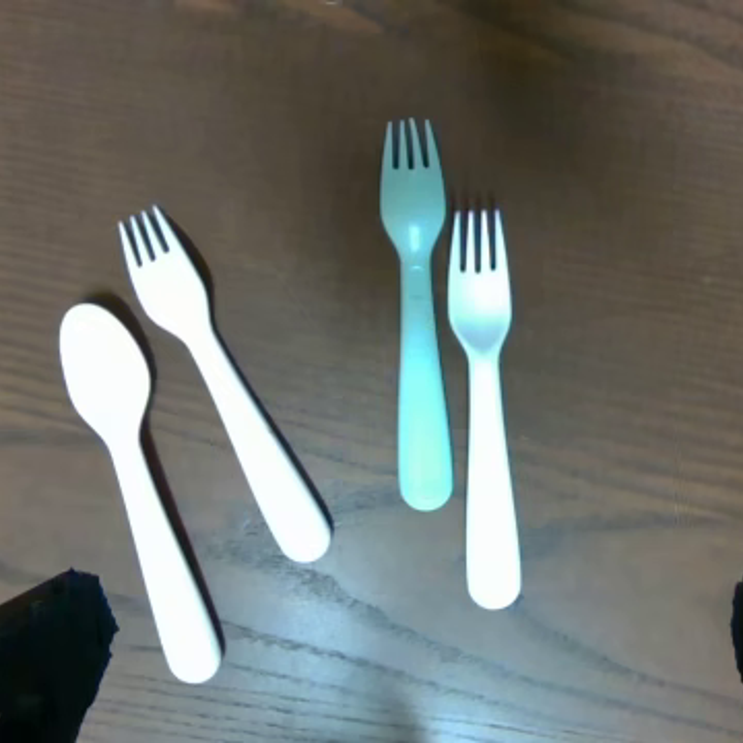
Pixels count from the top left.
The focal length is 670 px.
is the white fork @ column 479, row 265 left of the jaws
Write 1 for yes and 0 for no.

0

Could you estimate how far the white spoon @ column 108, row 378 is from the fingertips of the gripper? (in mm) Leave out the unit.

217

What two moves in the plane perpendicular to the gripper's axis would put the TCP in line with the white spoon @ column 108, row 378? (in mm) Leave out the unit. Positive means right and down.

(-124, 49)

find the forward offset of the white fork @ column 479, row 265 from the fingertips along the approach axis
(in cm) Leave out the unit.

19.5

